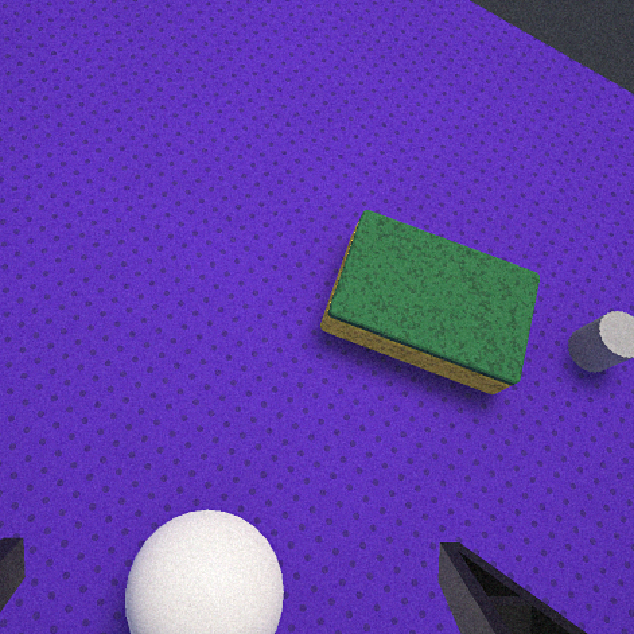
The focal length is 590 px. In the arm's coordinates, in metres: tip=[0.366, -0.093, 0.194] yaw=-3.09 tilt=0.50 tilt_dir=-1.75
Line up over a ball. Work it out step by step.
Ball: at (205, 579)
Going straight down, the gripper lands at: (216, 550)
Gap right in the picture ~ -0.005 m
Gap up in the picture ~ -0.010 m
Picture right, in the arm's axes = (cos(yaw), sin(yaw)) = (cos(-3.09), sin(-3.09)) = (-0.999, -0.052)
Picture up, in the arm's axes = (-sin(yaw), cos(yaw)) = (0.052, -0.999)
Move = gap right * picture right + gap up * picture up = -0.005 * (-0.999, -0.052) + (-0.010) * (0.052, -0.999) = (0.004, 0.010) m
Goal = tip + move = (0.366, -0.093) + (0.004, 0.010) = (0.370, -0.083) m
Distance to move = sqrt(0.004**2 + 0.010**2) = 0.011 m
Lined up to begin with (within 0.02 m)? 0.011 < 0.02, so yes
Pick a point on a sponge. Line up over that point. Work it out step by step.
Sponge: at (432, 303)
Going straight down, the gripper lands at: (216, 550)
Gap right in the picture ~ 0.113 m
Gap up in the picture ~ 0.124 m
Picture right, in the arm's axes = (cos(yaw), sin(yaw)) = (cos(-3.09), sin(-3.09)) = (-0.999, -0.052)
Picture up, in the arm's axes = (-sin(yaw), cos(yaw)) = (0.052, -0.999)
Move = gap right * picture right + gap up * picture up = 0.113 * (-0.999, -0.052) + 0.124 * (0.052, -0.999) = (-0.106, -0.130) m
Goal = tip + move = (0.366, -0.093) + (-0.106, -0.130) = (0.260, -0.223) m
Distance to move = sqrt((-0.106)**2 + (-0.130)**2) = 0.168 m
Lined up to begin with (within 0.02 m)? 0.168 >= 0.02, so no
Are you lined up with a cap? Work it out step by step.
Cap: at (607, 342)
Going straight down, the gripper lands at: (216, 550)
Gap right in the picture ~ 0.209 m
Gap up in the picture ~ 0.106 m
Picture right, in the arm's axes = (cos(yaw), sin(yaw)) = (cos(-3.09), sin(-3.09)) = (-0.999, -0.052)
Picture up, in the arm's axes = (-sin(yaw), cos(yaw)) = (0.052, -0.999)
Move = gap right * picture right + gap up * picture up = 0.209 * (-0.999, -0.052) + 0.106 * (0.052, -0.999) = (-0.203, -0.117) m
Goal = tip + move = (0.366, -0.093) + (-0.203, -0.117) = (0.163, -0.210) m
Distance to move = sqrt((-0.203)**2 + (-0.117)**2) = 0.234 m
Lined up (within 0.02 m)? 0.234 >= 0.02, so no
